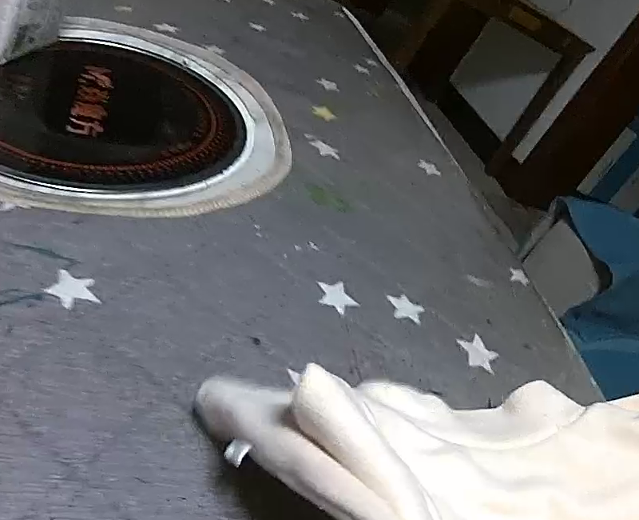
[request] Verify: point (35, 159) has smaller depth from the camera than point (134, 487).
[reply] no
[request] What's the distance to point (586, 355) from the camera position?
[reply] 105.0 centimeters
[request] distance from point (610, 326) to point (134, 487)?
[reply] 118.5 centimeters
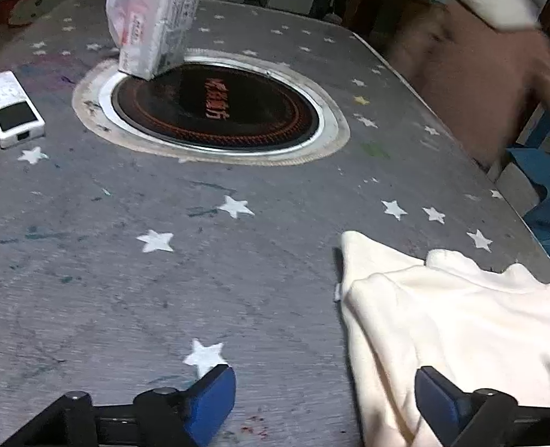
[request] Verify: point (181, 325) has smaller depth from the camera than point (117, 0).
[reply] yes
[request] What's the distance to point (498, 403) from the camera position?
[reply] 8.0 centimeters
[request] distance from point (320, 114) to point (167, 34)?
[reply] 20.8 centimeters
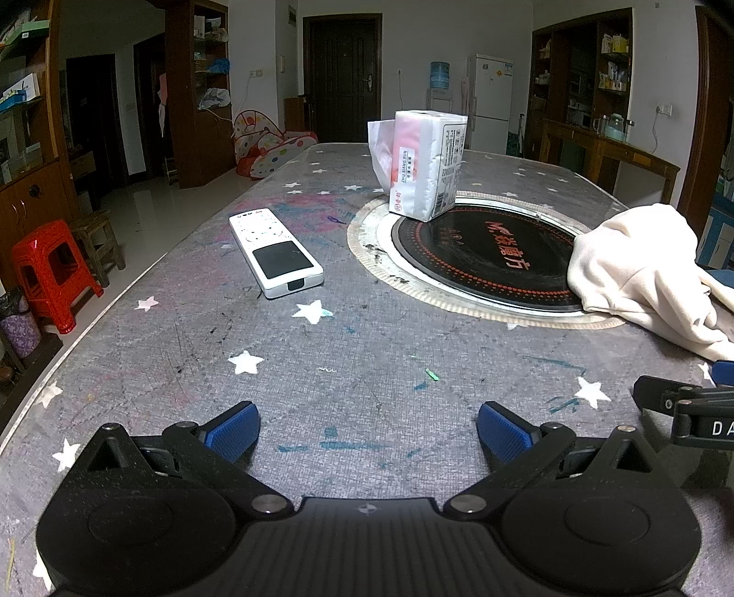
[request] Verify: point (479, 51) has smaller depth from the camera than point (558, 353).
[reply] no
[request] What's the distance to point (439, 469) from the camera position?
[reply] 13.4 centimeters
[request] distance from point (439, 469) to point (558, 353)?
[reply] 11.5 centimeters
